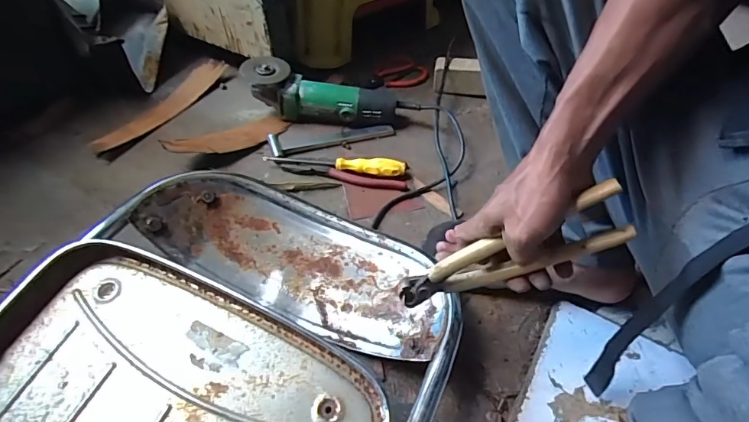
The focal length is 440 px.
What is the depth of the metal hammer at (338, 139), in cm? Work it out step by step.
Opposite edges: (268, 144), (394, 134)
Actual size across the view: about 21.4 cm
Size in pixels = sqrt((394 - 268)^2 + (144 - 134)^2) = 126 px
Distance from the camera = focal length * actual size / size in pixels = 440 * 21.4 / 126 = 74.7 cm
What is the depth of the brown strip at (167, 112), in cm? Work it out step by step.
Opposite edges: (97, 154), (224, 62)
Actual size across the view: about 28.1 cm
Size in pixels = sqrt((224 - 97)^2 + (154 - 62)^2) = 157 px
Distance from the camera = focal length * actual size / size in pixels = 440 * 28.1 / 157 = 78.8 cm
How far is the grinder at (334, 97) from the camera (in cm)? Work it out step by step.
Opposite edges: (238, 72), (394, 118)
Actual size across the view: about 28.3 cm
Size in pixels = sqrt((394 - 238)^2 + (118 - 72)^2) = 163 px
Distance from the camera = focal length * actual size / size in pixels = 440 * 28.3 / 163 = 76.4 cm
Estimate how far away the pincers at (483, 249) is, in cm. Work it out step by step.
Opposite edges: (400, 295), (622, 189)
Actual size across the view: about 22.9 cm
Size in pixels = sqrt((622 - 400)^2 + (295 - 189)^2) = 246 px
Distance from the camera = focal length * actual size / size in pixels = 440 * 22.9 / 246 = 41.0 cm
